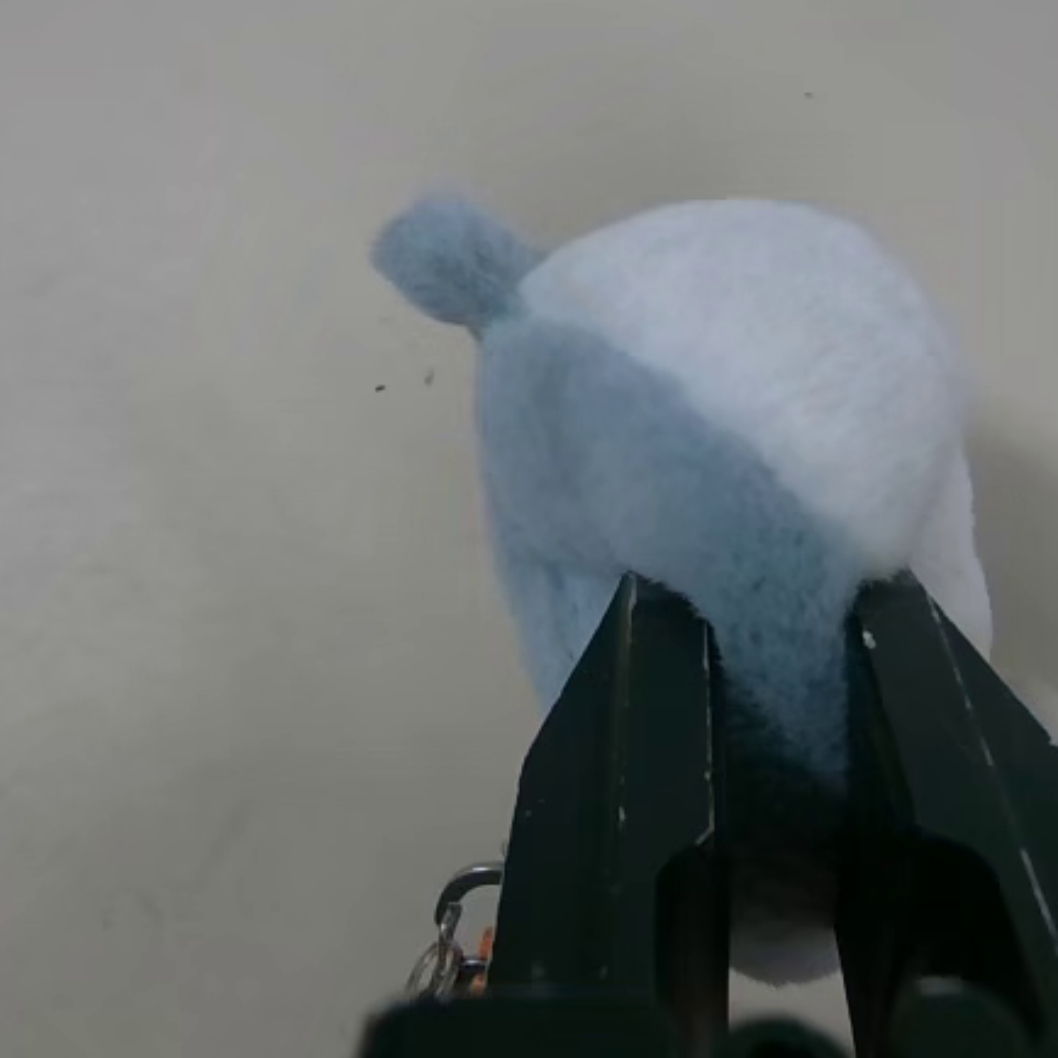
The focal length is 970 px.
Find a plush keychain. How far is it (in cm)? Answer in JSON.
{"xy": [722, 401], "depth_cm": 7.7}
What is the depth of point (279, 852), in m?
0.149
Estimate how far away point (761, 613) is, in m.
0.071
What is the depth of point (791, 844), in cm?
7.2
